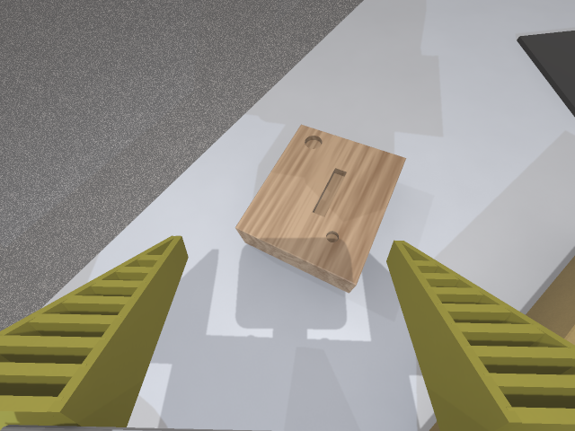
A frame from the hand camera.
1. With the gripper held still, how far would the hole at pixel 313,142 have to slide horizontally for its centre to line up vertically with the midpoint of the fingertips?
about 3 in
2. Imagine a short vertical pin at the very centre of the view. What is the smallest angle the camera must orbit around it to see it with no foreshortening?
about 64 deg
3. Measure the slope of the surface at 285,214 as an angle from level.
about 0 deg
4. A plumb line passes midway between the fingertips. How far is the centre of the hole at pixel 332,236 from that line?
about 1 in
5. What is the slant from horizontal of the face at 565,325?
about 90 deg
